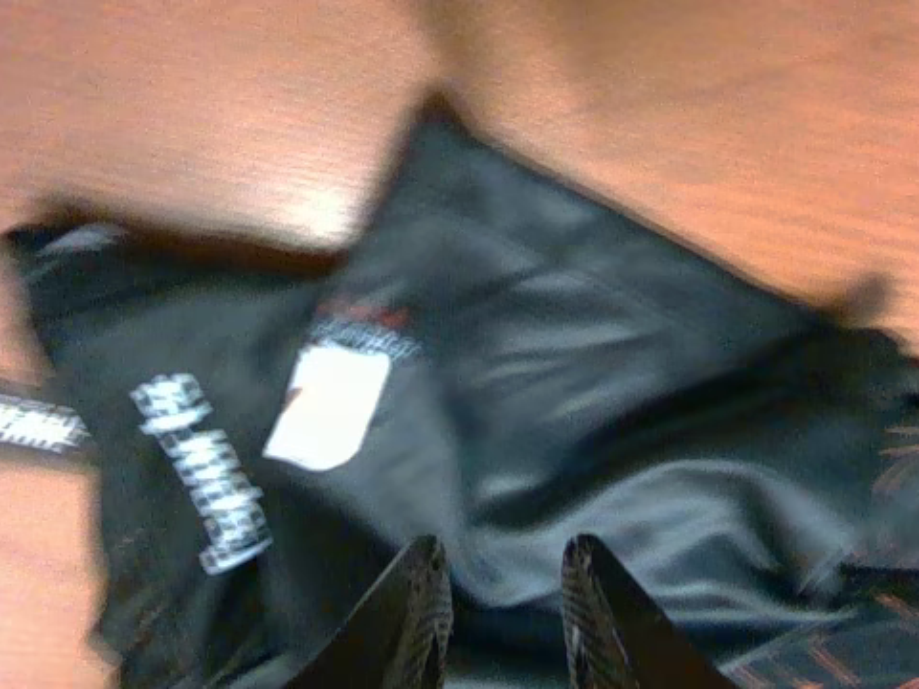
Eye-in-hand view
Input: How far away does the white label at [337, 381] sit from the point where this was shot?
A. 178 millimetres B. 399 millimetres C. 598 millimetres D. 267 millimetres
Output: A. 178 millimetres
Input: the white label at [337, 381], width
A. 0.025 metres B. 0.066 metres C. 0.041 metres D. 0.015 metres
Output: A. 0.025 metres
